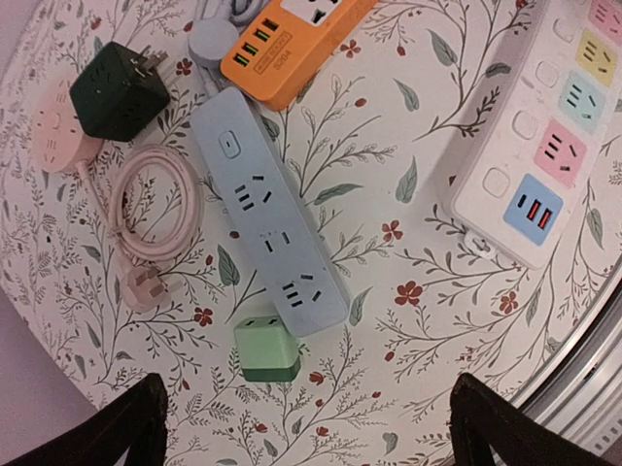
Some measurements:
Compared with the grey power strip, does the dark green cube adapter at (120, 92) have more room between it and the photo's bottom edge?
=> yes
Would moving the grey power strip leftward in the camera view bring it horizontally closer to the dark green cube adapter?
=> yes
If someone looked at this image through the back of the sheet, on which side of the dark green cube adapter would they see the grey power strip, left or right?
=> left
